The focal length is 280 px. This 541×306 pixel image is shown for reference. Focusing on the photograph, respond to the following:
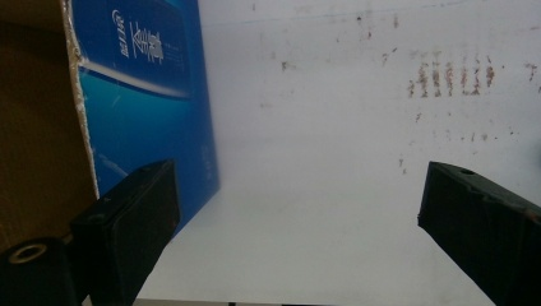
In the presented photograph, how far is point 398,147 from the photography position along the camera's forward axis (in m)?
0.263

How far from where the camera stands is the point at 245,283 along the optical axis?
311 mm

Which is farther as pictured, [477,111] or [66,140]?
[477,111]

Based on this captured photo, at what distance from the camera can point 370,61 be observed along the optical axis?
249 millimetres

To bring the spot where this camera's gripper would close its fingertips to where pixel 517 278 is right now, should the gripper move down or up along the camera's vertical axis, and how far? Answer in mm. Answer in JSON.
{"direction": "down", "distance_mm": 21}

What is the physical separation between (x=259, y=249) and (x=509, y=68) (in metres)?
0.290

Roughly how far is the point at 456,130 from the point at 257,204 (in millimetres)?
204

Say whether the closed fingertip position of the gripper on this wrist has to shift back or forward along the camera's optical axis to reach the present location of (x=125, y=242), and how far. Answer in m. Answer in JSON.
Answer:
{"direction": "back", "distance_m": 0.049}

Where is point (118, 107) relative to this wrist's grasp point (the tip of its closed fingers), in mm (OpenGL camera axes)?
(-84, 28, -20)

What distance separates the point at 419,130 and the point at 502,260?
0.217m

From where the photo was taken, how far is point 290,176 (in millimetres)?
280

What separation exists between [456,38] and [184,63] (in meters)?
0.232

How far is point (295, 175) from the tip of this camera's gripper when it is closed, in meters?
0.168

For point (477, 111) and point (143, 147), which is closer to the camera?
point (143, 147)

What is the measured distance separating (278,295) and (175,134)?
22.2 centimetres

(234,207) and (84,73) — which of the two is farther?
(234,207)

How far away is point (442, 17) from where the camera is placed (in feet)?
0.774

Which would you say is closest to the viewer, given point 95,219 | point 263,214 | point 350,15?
point 95,219

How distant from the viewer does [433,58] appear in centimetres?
24.3

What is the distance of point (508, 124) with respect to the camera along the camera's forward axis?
248mm

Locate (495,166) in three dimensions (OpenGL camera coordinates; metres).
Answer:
(0.212, -0.013, -0.257)

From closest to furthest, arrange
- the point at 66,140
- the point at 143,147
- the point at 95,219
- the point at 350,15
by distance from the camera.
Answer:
the point at 95,219
the point at 143,147
the point at 66,140
the point at 350,15

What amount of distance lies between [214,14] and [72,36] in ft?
0.559

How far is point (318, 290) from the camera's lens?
303 millimetres

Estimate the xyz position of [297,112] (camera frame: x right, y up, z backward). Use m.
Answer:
(0.027, 0.038, -0.266)

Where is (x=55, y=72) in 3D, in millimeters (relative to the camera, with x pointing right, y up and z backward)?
(-161, 61, -206)

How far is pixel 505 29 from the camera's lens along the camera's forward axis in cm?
23.3
